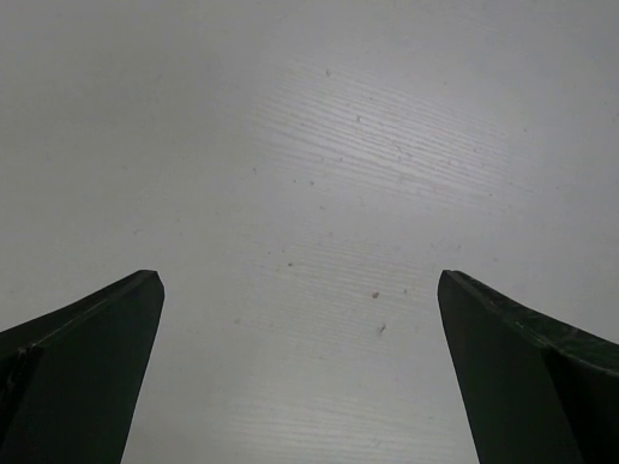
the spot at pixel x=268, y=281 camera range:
344 mm.
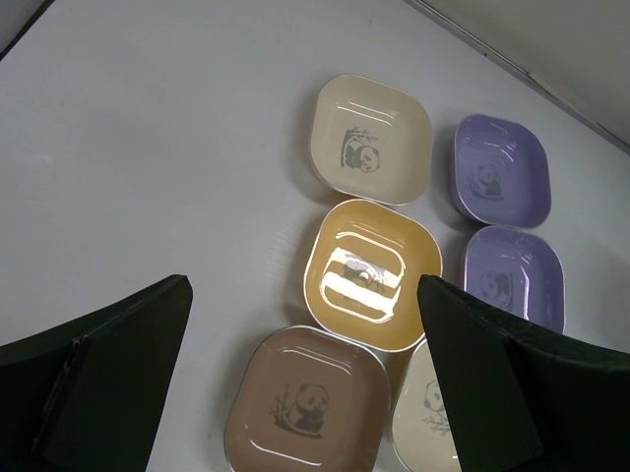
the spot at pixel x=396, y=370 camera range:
407 mm.
